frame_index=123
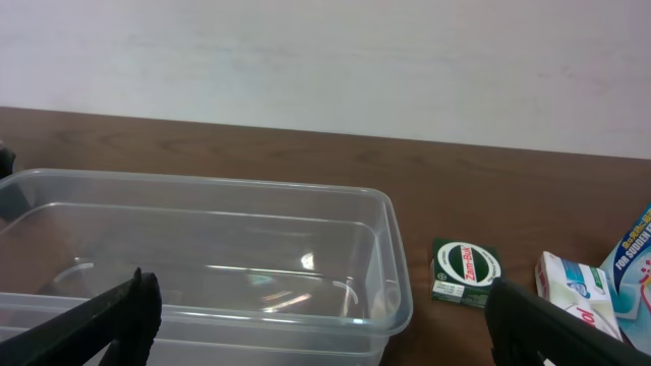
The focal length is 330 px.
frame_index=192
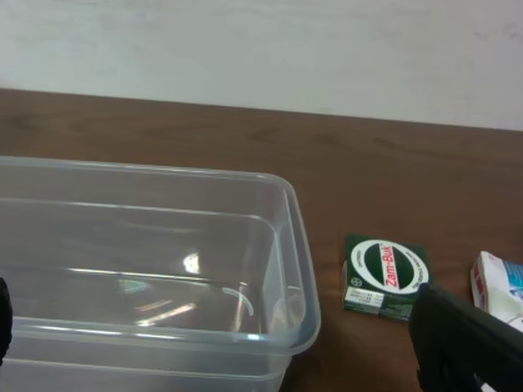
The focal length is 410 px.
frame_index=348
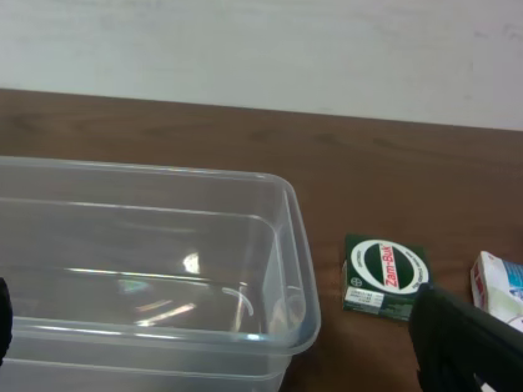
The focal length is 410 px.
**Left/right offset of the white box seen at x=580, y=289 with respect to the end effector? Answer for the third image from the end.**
right 8.4 in

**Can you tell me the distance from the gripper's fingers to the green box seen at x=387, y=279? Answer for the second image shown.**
9.5 in

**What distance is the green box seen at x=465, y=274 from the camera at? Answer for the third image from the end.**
11.5 in

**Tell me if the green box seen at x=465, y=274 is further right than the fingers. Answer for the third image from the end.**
yes

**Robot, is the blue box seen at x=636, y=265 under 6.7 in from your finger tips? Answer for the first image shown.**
no

